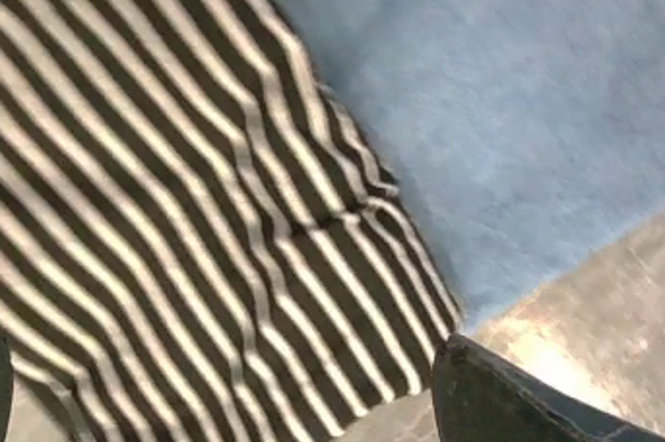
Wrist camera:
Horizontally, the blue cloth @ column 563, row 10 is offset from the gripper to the right.
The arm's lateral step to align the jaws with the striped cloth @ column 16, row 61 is 51 millimetres left.
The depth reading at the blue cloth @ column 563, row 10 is 216 millimetres.
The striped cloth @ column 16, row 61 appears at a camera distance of 190 millimetres.
